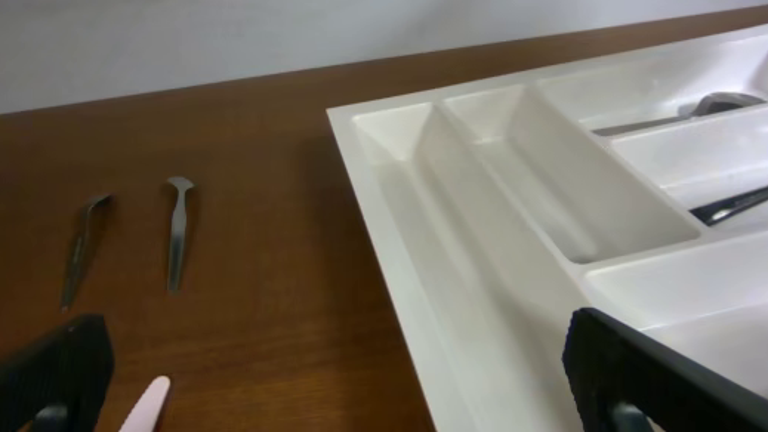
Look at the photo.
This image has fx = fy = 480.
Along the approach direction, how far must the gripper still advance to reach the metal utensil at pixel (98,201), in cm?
29.0 cm
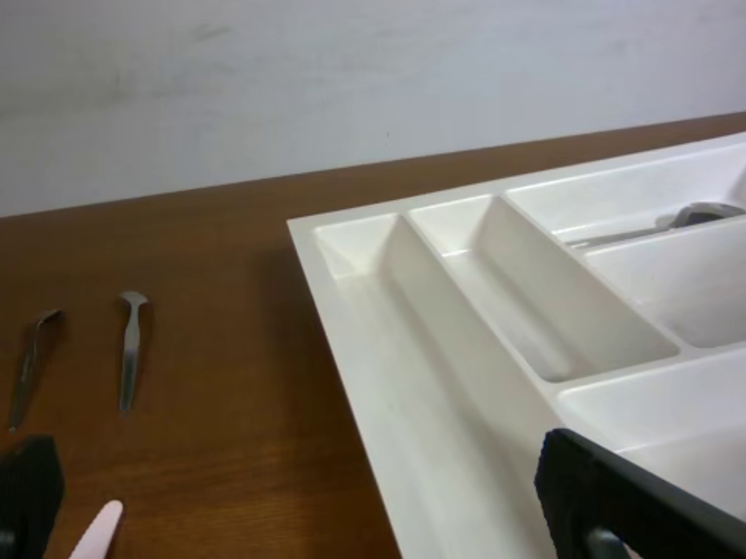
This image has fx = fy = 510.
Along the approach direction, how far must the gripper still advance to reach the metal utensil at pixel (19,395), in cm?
20.7 cm
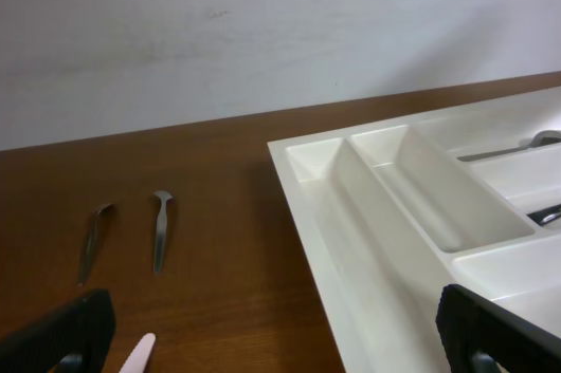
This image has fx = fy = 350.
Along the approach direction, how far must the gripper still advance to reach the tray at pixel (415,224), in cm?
15.9 cm
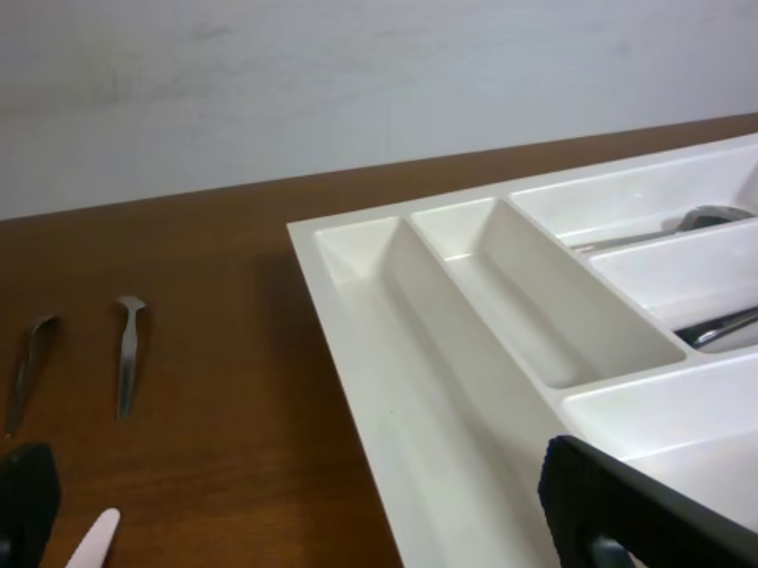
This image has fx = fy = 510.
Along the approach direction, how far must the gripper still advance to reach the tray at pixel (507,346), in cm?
15.9 cm
